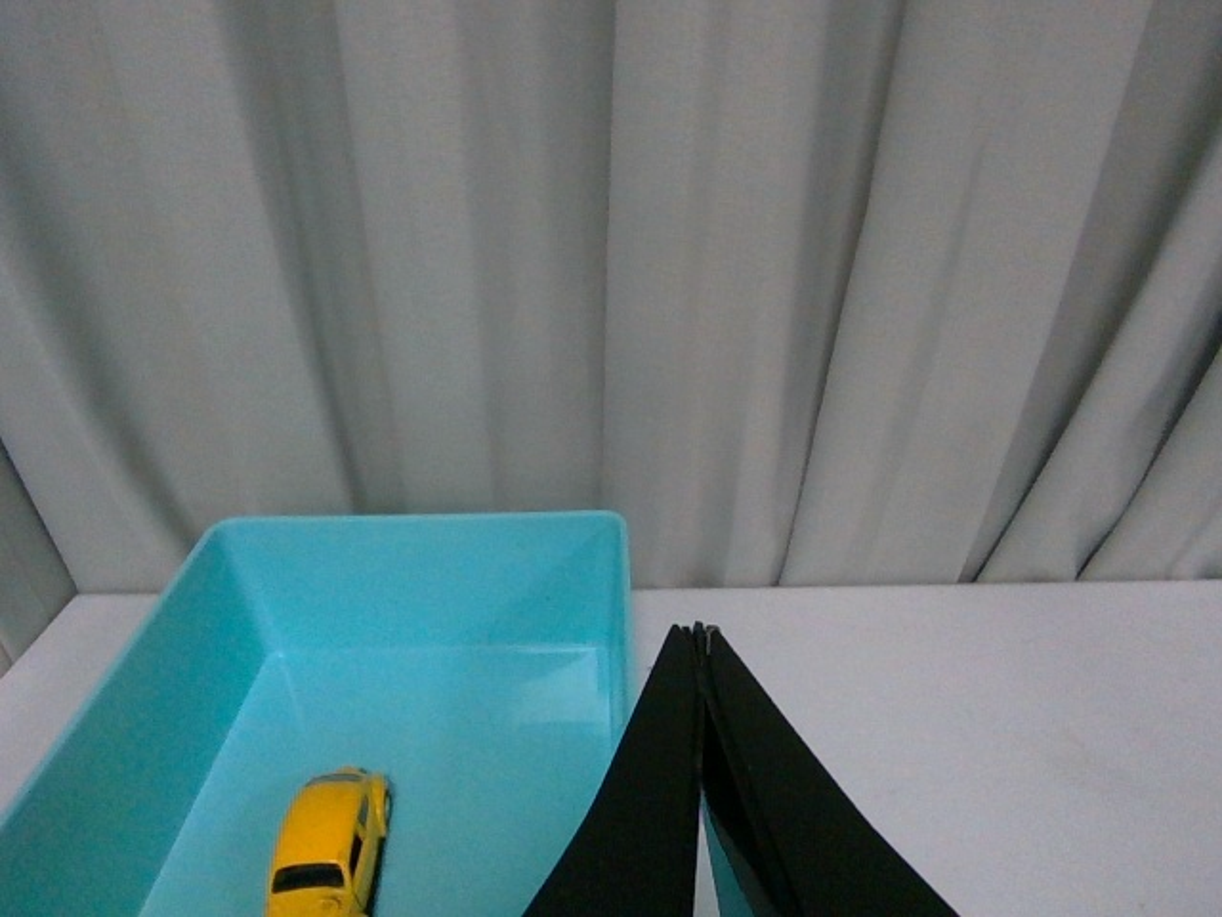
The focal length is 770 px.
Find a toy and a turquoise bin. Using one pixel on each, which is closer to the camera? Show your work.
Toy: at (333, 831), depth ≈ 33.7 cm
Turquoise bin: at (447, 654), depth ≈ 49.2 cm
Depths: 33.7 < 49.2
Closer: toy
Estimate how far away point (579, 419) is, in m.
0.470
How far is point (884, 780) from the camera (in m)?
0.425
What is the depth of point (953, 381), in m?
0.439
